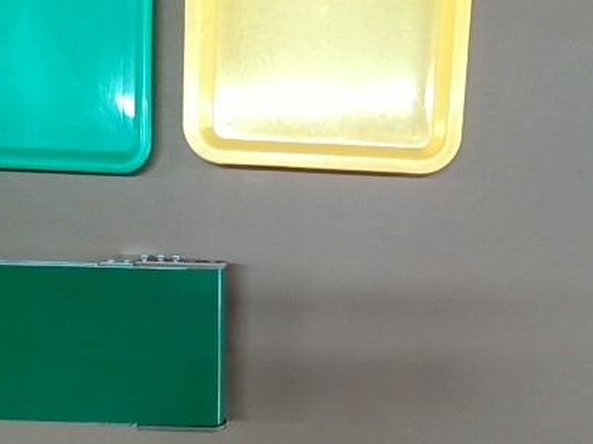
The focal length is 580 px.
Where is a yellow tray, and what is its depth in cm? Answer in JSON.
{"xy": [329, 0], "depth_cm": 55.7}
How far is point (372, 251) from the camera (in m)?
0.59
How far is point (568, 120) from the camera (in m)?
0.57
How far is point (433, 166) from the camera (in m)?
0.56
